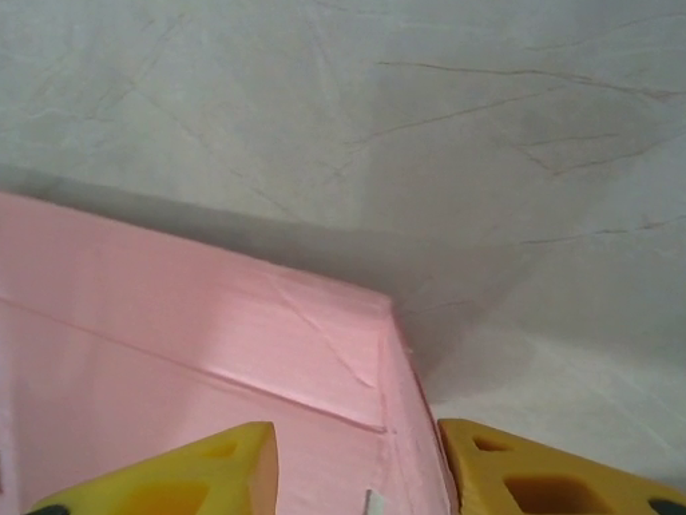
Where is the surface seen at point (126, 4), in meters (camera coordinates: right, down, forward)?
(-0.056, -0.065, 0.134)

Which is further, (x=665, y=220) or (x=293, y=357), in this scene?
(x=293, y=357)

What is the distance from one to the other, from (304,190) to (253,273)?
2.5 cm

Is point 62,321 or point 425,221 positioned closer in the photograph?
point 425,221

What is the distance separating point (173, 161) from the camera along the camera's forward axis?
138mm

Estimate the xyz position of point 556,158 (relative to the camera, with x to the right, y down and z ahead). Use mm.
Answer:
(42, -19, 102)

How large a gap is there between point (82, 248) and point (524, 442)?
0.433 feet

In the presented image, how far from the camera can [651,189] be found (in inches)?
3.81

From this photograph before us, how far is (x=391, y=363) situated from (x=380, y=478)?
1.32 inches

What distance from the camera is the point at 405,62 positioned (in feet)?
0.359

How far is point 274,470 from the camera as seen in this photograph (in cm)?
9.3

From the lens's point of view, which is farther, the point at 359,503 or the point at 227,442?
the point at 359,503

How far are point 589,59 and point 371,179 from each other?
4.9 cm

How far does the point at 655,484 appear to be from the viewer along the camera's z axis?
0.218ft

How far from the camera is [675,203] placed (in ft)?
0.314

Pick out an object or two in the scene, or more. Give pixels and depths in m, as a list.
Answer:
- paper box (166, 332): 0.150 m

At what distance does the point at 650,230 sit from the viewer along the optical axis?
9.8 centimetres

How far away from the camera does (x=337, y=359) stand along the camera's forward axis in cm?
12.9
